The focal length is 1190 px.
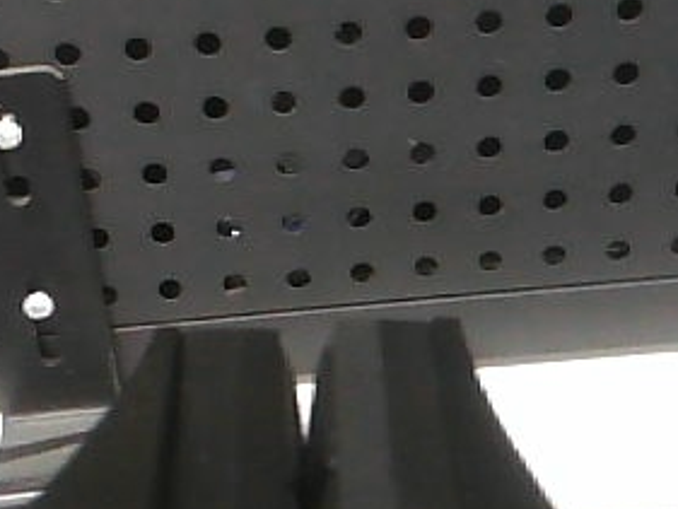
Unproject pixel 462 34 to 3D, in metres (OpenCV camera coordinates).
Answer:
(0.028, -0.050, 0.265)

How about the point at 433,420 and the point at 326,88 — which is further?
the point at 326,88

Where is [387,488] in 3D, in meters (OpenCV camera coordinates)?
(0.003, 0.016, 0.085)

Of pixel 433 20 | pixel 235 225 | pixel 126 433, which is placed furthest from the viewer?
pixel 235 225

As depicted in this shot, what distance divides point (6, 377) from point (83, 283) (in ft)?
0.11

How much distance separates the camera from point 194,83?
0.27 meters

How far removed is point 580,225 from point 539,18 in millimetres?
56

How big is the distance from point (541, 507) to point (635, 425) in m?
0.22

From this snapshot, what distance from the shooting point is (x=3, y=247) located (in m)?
0.28

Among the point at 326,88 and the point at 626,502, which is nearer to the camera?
the point at 326,88

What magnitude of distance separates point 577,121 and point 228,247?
0.09 meters

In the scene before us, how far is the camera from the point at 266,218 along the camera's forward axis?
28.5cm

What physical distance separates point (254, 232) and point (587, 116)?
8.4 cm

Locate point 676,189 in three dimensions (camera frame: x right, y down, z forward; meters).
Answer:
(0.083, -0.016, 0.294)

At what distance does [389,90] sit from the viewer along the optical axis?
27.1cm

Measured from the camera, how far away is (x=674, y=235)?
0.30 meters

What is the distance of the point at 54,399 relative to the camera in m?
0.30

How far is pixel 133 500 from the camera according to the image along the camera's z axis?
0.271ft

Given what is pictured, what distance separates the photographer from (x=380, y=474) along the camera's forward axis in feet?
0.28

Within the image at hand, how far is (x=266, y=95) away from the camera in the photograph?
0.880 ft

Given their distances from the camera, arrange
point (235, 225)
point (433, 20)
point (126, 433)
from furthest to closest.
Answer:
point (235, 225)
point (433, 20)
point (126, 433)

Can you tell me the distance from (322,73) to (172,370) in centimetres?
17.3

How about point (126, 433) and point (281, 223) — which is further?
point (281, 223)
